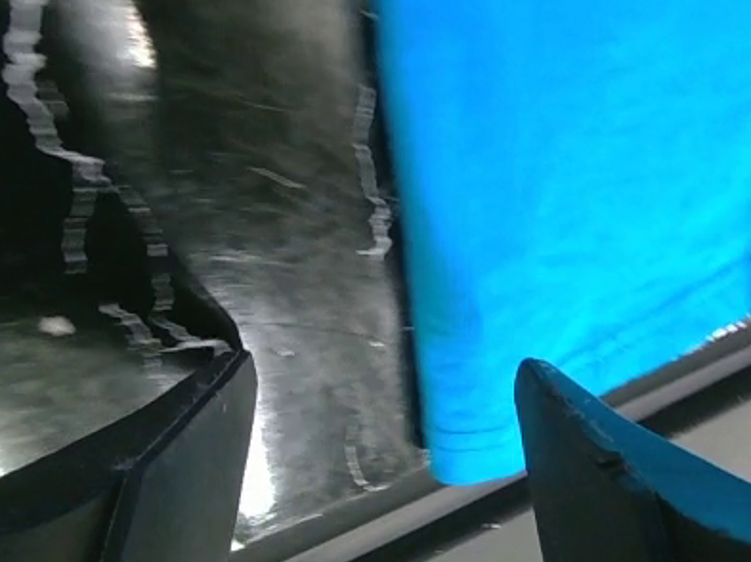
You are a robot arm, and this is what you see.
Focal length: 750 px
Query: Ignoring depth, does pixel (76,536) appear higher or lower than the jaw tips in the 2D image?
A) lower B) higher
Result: A) lower
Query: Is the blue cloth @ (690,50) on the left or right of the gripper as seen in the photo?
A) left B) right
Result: B) right
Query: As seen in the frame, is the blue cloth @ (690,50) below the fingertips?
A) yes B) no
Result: B) no
